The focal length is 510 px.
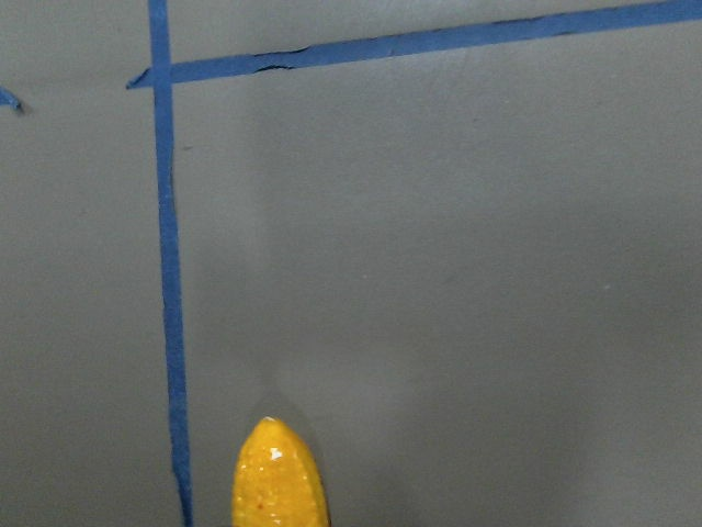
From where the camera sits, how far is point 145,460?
0.245 meters

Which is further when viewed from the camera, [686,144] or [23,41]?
[23,41]

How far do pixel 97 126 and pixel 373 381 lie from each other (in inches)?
7.25

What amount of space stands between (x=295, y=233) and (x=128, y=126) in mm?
100

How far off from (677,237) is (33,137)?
0.308 m

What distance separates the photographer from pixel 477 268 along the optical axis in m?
0.226

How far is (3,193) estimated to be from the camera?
259 millimetres

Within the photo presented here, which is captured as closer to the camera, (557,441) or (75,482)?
(557,441)

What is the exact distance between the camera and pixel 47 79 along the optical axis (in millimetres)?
257

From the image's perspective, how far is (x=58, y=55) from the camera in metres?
0.256

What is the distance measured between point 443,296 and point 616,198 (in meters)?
0.086

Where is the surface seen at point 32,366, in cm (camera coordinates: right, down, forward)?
(-16.1, 5.2, 25.4)

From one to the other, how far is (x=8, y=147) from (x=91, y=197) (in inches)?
2.16

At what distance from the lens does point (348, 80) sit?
9.27 inches

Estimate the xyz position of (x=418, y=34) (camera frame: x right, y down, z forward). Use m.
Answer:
(0.030, -0.104, 0.232)

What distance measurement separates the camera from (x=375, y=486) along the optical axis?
230mm

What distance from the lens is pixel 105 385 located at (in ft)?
0.816

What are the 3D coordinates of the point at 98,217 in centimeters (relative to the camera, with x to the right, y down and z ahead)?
(-12.6, -2.2, 25.1)

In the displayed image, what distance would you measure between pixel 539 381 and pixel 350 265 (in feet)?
0.320

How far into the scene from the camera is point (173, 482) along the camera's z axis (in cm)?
24.3
